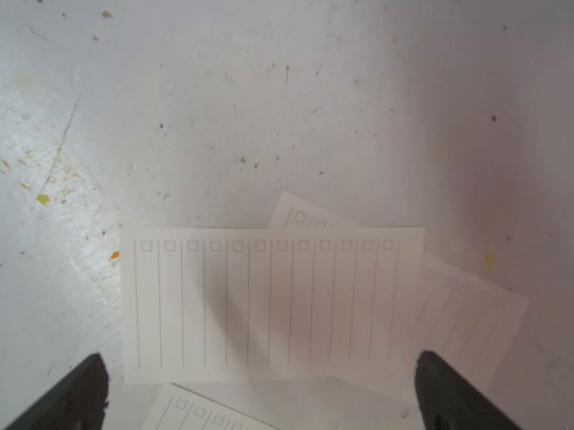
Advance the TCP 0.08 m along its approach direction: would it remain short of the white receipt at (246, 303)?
no

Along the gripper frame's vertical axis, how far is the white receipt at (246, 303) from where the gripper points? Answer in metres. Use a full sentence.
For the arm to point straight at the white receipt at (246, 303), its up/down shift in the end effector's frame is 0.027 m down.

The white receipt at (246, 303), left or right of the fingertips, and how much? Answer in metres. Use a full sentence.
Relative to the jaws, the side-to-side position of the white receipt at (246, 303) is 0.010 m to the left.

